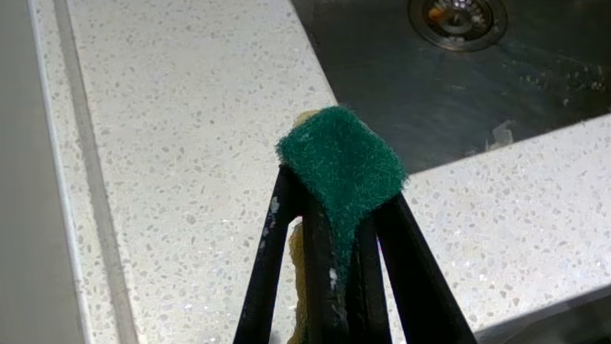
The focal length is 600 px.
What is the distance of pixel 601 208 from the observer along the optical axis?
0.36 m

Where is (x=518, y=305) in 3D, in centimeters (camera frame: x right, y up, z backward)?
(11.7, -7.4, -32.7)

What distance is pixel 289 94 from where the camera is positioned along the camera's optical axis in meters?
0.39

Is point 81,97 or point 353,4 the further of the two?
point 353,4

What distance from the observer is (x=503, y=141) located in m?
0.66

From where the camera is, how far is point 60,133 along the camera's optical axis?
0.976 feet

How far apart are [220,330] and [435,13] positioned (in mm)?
558

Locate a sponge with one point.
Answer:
[343,155]

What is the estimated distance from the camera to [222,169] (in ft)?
1.15

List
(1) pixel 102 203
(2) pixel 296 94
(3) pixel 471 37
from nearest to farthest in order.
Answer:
(1) pixel 102 203
(2) pixel 296 94
(3) pixel 471 37

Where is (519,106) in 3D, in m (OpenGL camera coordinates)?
(0.241, 0.073, -0.680)

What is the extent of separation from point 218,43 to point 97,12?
8.4cm

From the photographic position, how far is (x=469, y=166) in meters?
0.37

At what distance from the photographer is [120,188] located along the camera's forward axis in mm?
338

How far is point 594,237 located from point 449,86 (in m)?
0.37

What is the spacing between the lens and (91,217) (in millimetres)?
284

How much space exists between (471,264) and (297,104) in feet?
0.48
